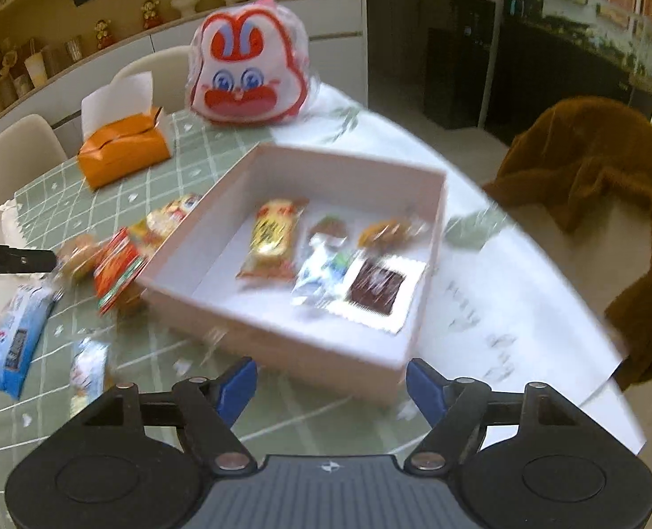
Question: Could you tell me how far apart the shallow pink box at <282, 335> and the surface at <85, 223> really are?
Answer: 0.40 m.

Question: Could you tell me how far apart the chocolate square at <378, 289> and the red-and-white rabbit bag at <248, 83> really are?
Answer: 0.39 m.

Question: Could you tell me how far apart the orange tissue box at <121, 150> and the small packet at <88, 372> really are?
Answer: 0.37 m.

Question: Could you tell me how far apart the green checked tablecloth at <148, 354> and the yellow bar at <273, 234> really are?
Answer: 0.16 m.

Question: Could you tell me how far apart the lollipop packet at <326, 264> and the surface at <538, 132> really are?
Answer: 0.53 m.

Question: Could you tell me how far apart the surface at <462, 195> and the surface at <442, 238> really are?
Answer: 0.08 m.

Question: How far away does the small packet at <88, 372> sit from the point where this was shot?
Answer: 0.21 m.

Question: Tell me the distance from the camera to the red-and-white rabbit bag at <248, 83>.
Answer: 0.45 m.

